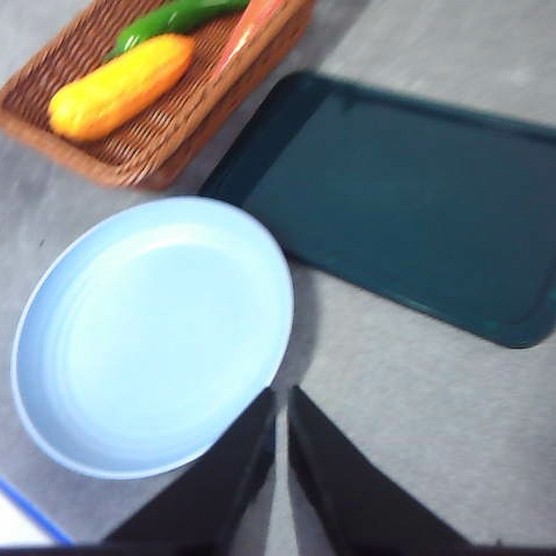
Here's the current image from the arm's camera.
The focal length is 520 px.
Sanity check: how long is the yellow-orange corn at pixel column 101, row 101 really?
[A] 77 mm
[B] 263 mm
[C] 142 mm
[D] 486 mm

[C] 142 mm

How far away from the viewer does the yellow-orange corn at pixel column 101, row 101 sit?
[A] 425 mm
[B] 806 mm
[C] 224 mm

[A] 425 mm

